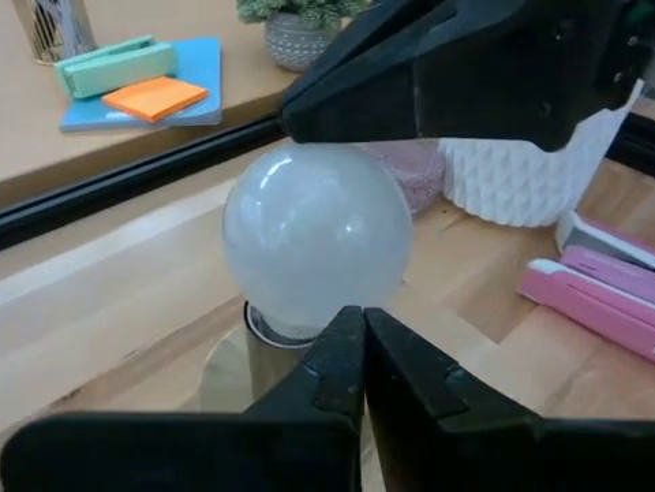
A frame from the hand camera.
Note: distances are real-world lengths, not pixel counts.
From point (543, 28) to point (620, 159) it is 16.1 in.
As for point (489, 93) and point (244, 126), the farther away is point (244, 126).
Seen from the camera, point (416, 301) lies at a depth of 11.5 in.
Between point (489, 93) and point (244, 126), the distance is 12.8 in.
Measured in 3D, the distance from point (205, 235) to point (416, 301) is 6.3 in.
